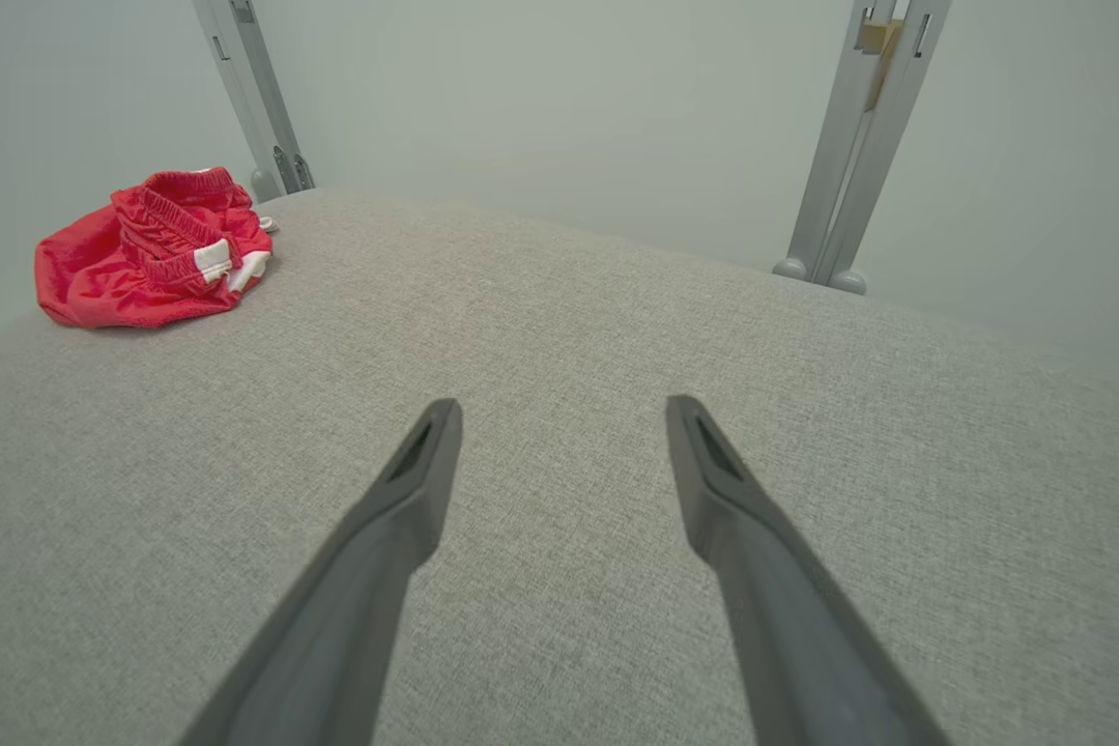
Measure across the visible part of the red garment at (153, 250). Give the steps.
Actual size ~ 17.4 cm
Edge pixels: (36, 278), (259, 226)
Size in pixels = sqrt((259 - 36)**2 + (278 - 226)**2) = 229 px
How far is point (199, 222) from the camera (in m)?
0.363
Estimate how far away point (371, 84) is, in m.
0.849
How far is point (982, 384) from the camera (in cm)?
26.7
